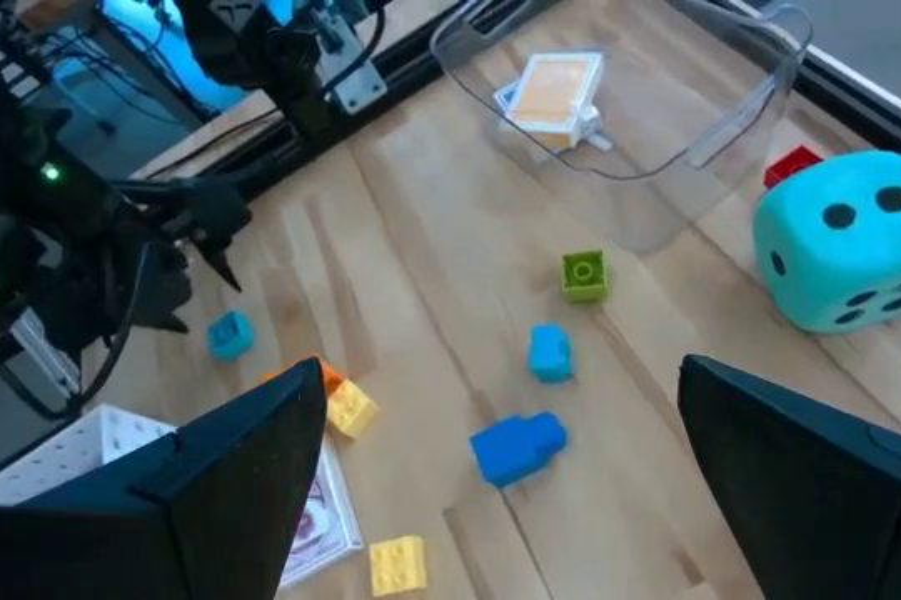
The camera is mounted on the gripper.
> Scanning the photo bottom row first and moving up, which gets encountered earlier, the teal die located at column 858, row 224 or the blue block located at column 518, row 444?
the blue block
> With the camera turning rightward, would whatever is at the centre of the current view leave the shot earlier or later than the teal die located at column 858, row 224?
earlier
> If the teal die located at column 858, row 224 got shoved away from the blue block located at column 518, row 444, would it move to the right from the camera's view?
yes
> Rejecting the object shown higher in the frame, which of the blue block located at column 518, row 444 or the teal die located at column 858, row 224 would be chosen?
the blue block
